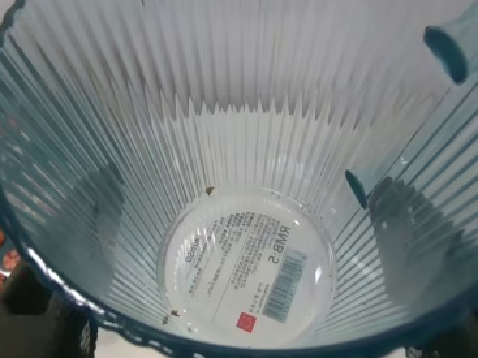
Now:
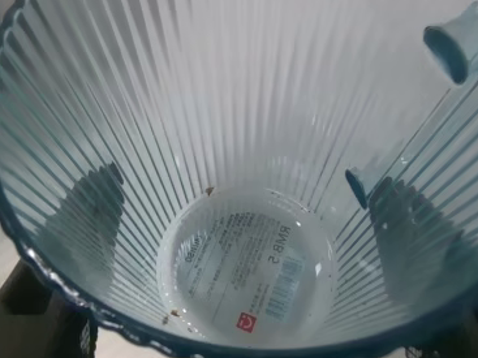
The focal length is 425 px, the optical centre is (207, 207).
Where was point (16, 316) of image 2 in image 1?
on the gripper
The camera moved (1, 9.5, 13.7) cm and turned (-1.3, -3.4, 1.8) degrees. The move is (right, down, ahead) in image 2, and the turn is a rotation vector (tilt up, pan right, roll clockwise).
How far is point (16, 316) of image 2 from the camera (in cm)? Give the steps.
In image 1: it moves with the camera, so can't triangulate
Depth ≈ 7.8 cm
